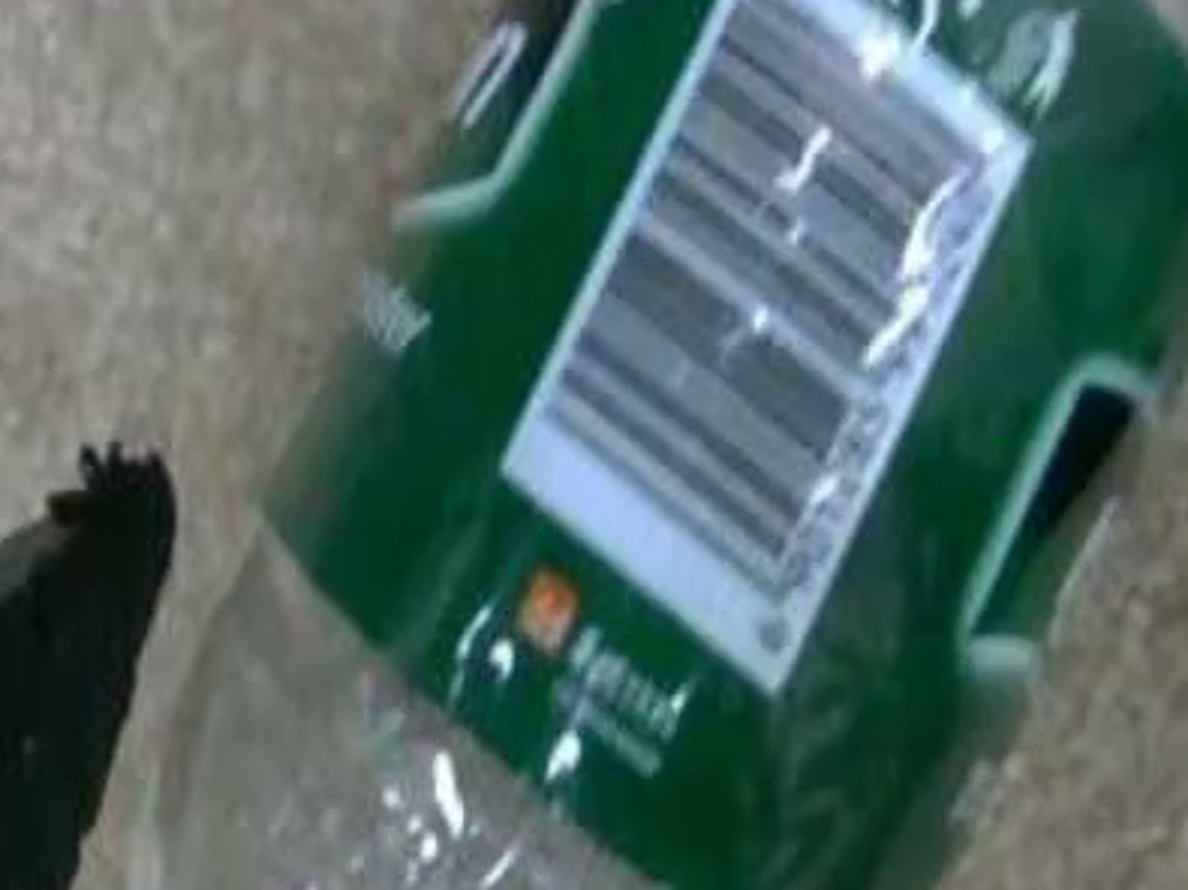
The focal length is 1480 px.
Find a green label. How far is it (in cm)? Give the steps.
Location: (819, 239)
Opposite edges: (426, 186), (1101, 496)
Apparent size = √((1101 − 426)² + (496 − 186)²) = 743 px
True size ≈ 5.1 cm
Depth = focal length × true size ÷ apparent size = 1480 × 5.1 ÷ 743 = 10.2 cm
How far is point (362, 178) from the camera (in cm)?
15.8
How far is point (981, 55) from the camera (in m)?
0.094
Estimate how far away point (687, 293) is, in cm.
9.6
